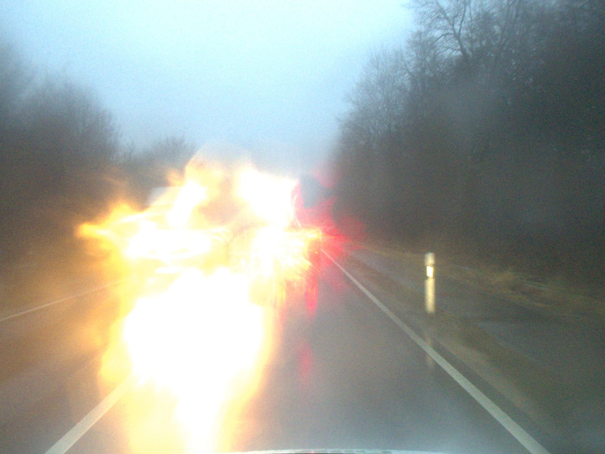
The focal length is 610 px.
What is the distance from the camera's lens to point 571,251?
2680 centimetres

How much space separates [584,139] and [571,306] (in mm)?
11823

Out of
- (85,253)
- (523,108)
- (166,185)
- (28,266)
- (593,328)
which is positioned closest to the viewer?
(593,328)

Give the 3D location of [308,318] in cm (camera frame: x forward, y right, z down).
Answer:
(2108, 21, 300)

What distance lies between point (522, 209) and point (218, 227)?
16.7 m

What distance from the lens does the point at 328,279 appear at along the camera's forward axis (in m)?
21.2

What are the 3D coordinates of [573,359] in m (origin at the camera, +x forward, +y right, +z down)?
(7.94, 3.54, 1.66)

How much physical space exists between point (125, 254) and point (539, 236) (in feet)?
73.6

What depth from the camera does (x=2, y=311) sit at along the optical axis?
11447 mm

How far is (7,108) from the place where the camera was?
23271 millimetres

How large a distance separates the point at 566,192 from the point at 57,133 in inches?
816

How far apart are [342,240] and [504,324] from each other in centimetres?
1095

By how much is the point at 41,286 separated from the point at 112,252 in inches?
666

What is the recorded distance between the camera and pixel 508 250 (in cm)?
2902

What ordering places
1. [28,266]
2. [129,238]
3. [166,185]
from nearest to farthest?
[28,266] < [166,185] < [129,238]

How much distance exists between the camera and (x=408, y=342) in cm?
835

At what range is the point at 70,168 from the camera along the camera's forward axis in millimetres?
24058

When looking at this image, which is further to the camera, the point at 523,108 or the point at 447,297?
the point at 523,108

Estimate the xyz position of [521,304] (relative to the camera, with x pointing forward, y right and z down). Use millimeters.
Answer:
(13974, 5028, 1699)

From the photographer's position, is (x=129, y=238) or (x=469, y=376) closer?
(x=469, y=376)

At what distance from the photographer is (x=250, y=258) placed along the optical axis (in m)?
21.3

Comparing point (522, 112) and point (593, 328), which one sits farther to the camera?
point (522, 112)

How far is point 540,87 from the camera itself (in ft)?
74.4
